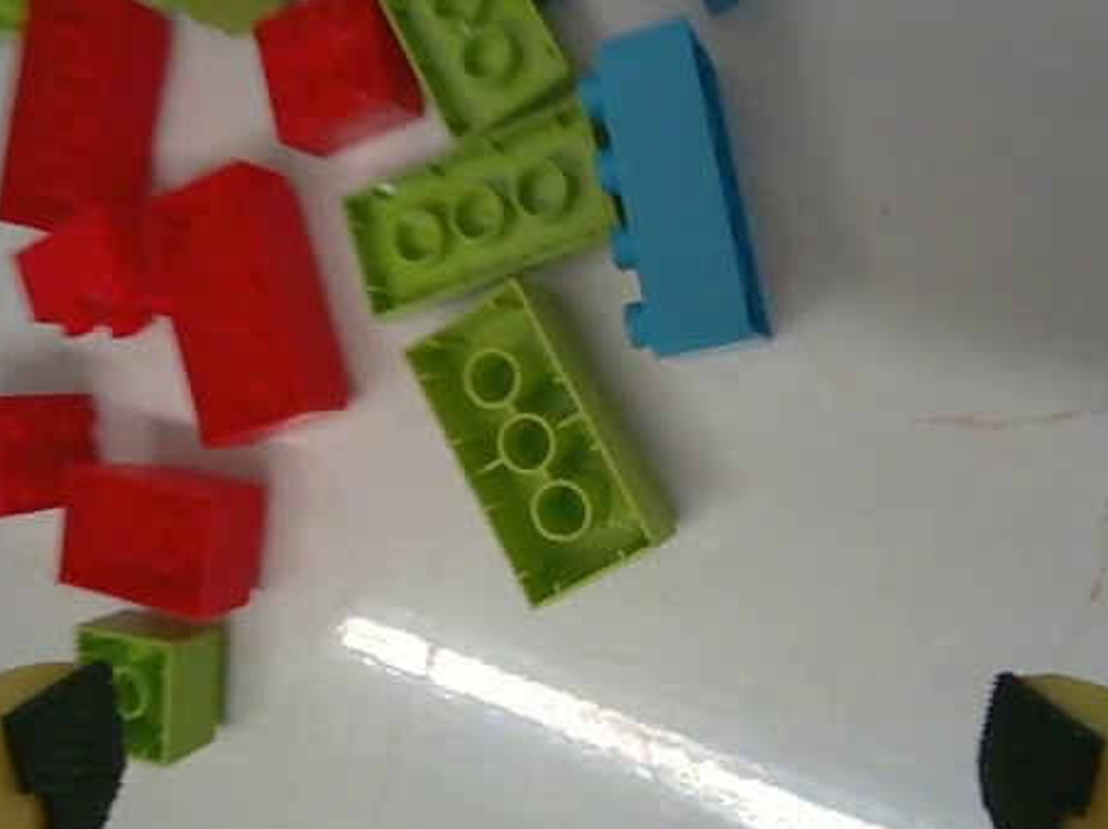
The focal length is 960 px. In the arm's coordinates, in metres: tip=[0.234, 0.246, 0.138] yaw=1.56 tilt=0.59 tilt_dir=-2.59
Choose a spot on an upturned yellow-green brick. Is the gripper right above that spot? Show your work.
Upturned yellow-green brick: at (539, 438)
Spot straight below the gripper: (742, 540)
Error right in the image ≈ -0.042 m
Error up in the image ≈ 0.023 m
Image right, in the arm's axes = (cos(yaw), sin(yaw)) = (cos(1.56), sin(1.56)) = (0.011, 1.000)
Image up, in the arm's axes = (-sin(yaw), cos(yaw)) = (-1.000, 0.011)
Move = error right · image right + error up · image up = -0.042 · (0.011, 1.000) + 0.023 · (-1.000, 0.011) = (-0.023, -0.042) m
Goal = tip + move = (0.234, 0.246) + (-0.023, -0.042) = (0.211, 0.204) m
Length of the move = √((-0.023)² + (-0.042)²) = 0.048 m
Lined up (within 0.02 m)? 0.048 ≥ 0.02, so no
